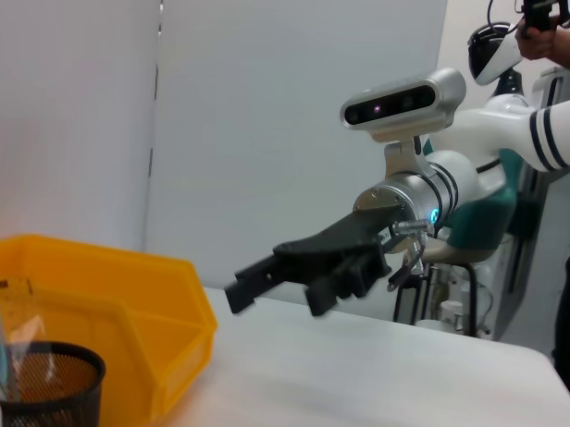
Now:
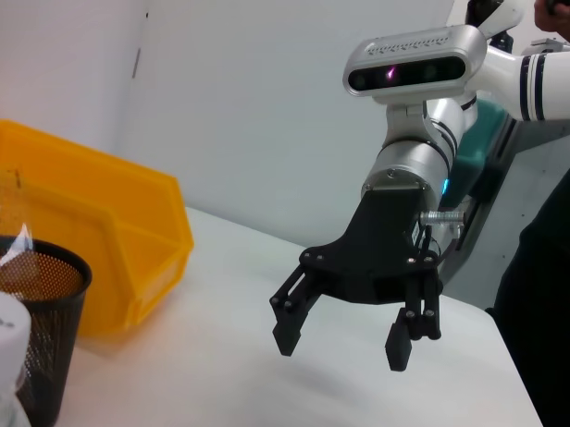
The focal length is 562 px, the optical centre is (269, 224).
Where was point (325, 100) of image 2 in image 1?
[331, 164]
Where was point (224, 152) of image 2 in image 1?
[243, 230]
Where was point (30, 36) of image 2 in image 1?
[41, 154]
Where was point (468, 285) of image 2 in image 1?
[529, 327]
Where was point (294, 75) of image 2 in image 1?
[298, 146]
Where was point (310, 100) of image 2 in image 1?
[317, 167]
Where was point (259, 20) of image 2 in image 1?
[256, 103]
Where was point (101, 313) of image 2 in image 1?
[127, 407]
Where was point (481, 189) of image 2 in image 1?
[520, 225]
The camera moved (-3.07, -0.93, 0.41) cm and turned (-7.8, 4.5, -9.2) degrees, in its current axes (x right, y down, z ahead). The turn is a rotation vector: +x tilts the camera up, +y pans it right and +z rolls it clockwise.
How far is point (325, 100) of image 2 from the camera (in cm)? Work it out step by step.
In image 1: (331, 164)
Lens distortion: small
Corrected for the turn = (331, 164) rotated by (7.8, -4.5, 9.2) degrees = (303, 93)
Parallax in x = 303 - 325 = -22 px
Pixels from centre = 303 - 269 = 34 px
Depth = (focal length × move right - pixels from centre × move ahead) / parallax = (562 × (-3.07) - 34 × 0.41) / (-22) = (-1725.34 - 13.94) / (-22) = -1739.28 / (-22) = 79.1 cm
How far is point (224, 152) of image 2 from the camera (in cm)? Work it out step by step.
In image 1: (243, 230)
Lens distortion: small
Corrected for the turn = (243, 230) rotated by (7.8, -4.5, 9.2) degrees = (204, 145)
Parallax in x = 204 - 224 = -20 px
Pixels from centre = 204 - 269 = -65 px
Depth = (focal length × move right - pixels from centre × move ahead) / parallax = (562 × (-3.07) - (-65) × 0.41) / (-20) = (-1725.34 - (-26.65)) / (-20) = -1698.69 / (-20) = 84.9 cm
